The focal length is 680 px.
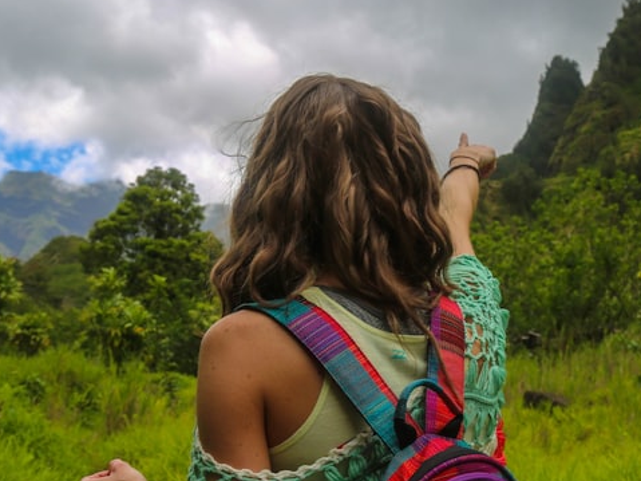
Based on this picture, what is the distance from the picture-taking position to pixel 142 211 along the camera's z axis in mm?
21927

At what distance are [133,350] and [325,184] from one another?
23.7 feet

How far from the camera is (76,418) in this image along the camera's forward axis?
5492 millimetres

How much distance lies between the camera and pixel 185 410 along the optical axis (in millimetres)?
5946

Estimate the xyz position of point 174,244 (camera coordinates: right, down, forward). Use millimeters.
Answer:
(-4224, 101, 20991)

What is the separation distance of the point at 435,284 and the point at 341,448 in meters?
0.31

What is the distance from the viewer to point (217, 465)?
0.95m

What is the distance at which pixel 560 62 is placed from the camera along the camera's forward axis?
57.9 m

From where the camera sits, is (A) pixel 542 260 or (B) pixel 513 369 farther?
(A) pixel 542 260

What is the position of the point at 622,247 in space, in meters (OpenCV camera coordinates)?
(3.59, 0.08, 7.75)

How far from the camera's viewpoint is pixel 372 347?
3.19 ft

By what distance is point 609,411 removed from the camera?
16.6 ft

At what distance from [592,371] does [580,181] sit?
129 inches

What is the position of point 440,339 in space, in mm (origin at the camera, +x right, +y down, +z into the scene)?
(189, 154, 1054)

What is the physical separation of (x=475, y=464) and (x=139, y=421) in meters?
5.05

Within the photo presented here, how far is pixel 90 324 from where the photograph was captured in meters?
7.83

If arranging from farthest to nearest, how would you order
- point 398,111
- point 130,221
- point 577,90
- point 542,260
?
point 577,90
point 130,221
point 542,260
point 398,111

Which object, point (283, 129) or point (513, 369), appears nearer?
point (283, 129)

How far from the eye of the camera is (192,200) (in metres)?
22.7

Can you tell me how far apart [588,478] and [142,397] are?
381 centimetres

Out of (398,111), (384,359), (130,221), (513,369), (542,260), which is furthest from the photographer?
(130,221)

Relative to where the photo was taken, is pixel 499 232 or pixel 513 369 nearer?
pixel 513 369

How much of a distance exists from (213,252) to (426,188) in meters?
0.57
